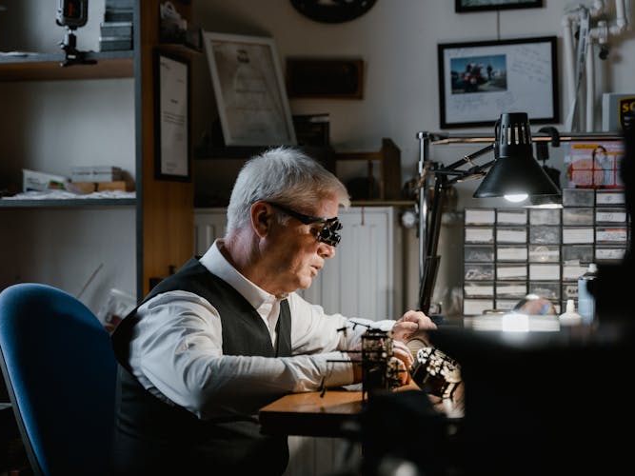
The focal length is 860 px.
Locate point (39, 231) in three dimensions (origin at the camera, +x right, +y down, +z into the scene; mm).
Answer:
(-1246, -28, 3842)

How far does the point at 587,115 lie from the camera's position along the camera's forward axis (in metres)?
3.66

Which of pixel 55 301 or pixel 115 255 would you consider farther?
pixel 115 255

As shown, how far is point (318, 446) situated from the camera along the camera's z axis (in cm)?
354

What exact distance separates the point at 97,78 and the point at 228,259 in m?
1.80

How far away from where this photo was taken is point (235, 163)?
3981 millimetres

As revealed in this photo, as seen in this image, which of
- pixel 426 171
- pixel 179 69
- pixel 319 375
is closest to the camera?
pixel 319 375

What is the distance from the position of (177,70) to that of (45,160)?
751 mm

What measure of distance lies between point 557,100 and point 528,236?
25.5 inches

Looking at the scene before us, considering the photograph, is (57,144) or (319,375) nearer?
(319,375)

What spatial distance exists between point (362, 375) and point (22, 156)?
7.95ft

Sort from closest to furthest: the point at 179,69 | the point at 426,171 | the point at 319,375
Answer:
the point at 319,375 < the point at 426,171 < the point at 179,69

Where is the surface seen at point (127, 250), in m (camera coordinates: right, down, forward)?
(-0.84, 0.06, 3.77)

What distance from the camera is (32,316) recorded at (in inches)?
85.6

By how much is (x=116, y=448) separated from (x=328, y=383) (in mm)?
551

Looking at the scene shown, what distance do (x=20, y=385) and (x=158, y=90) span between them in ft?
5.35

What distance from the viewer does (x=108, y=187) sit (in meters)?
3.51

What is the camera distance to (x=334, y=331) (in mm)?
2720

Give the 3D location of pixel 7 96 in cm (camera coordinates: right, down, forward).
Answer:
(-139, -63, 384)

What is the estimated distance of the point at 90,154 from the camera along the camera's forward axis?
3.78 metres

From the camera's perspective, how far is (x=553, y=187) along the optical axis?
2.30 m

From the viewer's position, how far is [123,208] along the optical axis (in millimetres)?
3776

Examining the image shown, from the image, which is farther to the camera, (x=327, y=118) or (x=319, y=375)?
(x=327, y=118)
